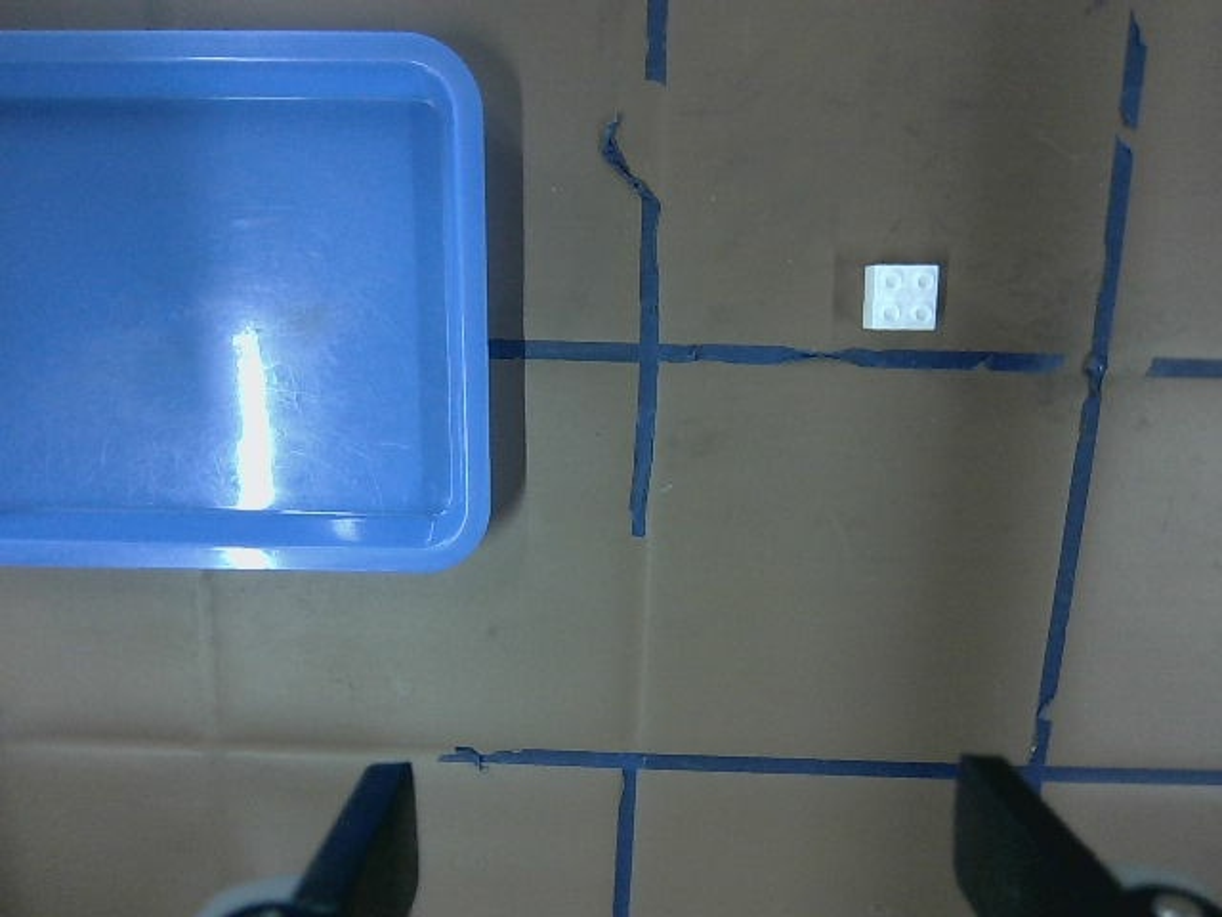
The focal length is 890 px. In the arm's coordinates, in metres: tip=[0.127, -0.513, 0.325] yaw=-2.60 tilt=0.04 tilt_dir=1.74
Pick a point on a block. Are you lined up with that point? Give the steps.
Block: at (902, 291)
Going straight down, the gripper lands at: (646, 478)
Offset right in the picture ~ 0.129 m
Offset up in the picture ~ 0.096 m
Picture right, in the arm's axes = (cos(yaw), sin(yaw)) = (cos(-2.60), sin(-2.60)) = (-0.857, -0.516)
Picture up, in the arm's axes = (-sin(yaw), cos(yaw)) = (0.516, -0.857)
Move = offset right * picture right + offset up * picture up = 0.129 * (-0.857, -0.516) + 0.096 * (0.516, -0.857) = (-0.061, -0.149) m
Goal = tip + move = (0.127, -0.513) + (-0.061, -0.149) = (0.066, -0.662) m
Distance to move = sqrt((-0.061)**2 + (-0.149)**2) = 0.161 m
Lined up (within 0.02 m)? 0.161 >= 0.02, so no
